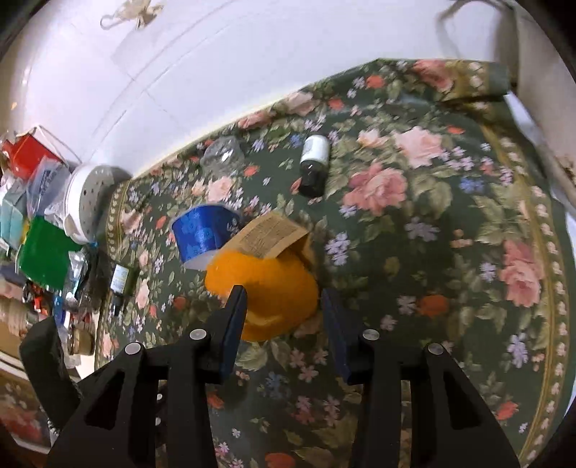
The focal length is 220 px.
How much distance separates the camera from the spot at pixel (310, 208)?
about 210 mm
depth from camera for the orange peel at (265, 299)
about 128 mm
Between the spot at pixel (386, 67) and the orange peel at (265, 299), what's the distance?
about 280 mm
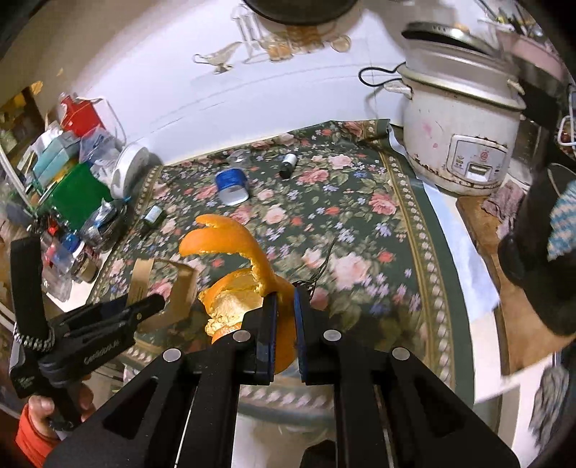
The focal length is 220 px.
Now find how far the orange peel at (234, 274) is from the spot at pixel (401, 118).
about 539 mm
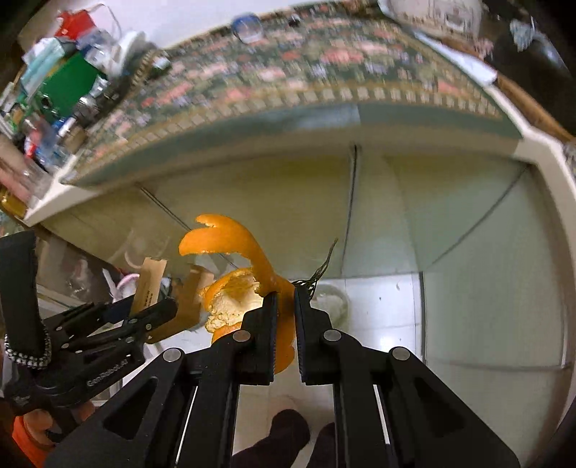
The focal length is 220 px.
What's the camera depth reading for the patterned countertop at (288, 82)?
about 201 mm
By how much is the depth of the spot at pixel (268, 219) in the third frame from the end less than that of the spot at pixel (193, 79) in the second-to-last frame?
267 mm
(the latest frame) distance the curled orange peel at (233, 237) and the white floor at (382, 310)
about 834 mm
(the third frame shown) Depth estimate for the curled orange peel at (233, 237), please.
about 100 mm
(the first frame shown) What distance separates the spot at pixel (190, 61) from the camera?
about 205 mm
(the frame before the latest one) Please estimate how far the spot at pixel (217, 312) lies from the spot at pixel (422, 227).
about 311 mm
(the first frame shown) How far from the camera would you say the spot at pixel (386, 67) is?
about 184 mm
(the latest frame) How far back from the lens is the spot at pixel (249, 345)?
about 70 mm
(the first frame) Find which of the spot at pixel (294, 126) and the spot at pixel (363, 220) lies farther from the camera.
the spot at pixel (294, 126)
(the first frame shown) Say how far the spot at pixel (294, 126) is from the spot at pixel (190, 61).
about 175 mm
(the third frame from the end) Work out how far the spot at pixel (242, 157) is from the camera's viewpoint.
about 294 mm
